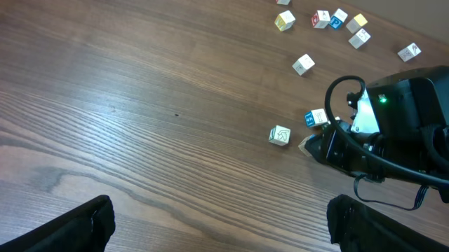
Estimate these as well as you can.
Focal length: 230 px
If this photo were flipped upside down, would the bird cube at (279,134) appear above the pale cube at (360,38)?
Yes.
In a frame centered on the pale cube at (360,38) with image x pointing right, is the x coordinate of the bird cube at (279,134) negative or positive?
Negative.
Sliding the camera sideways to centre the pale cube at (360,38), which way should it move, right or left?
Right.
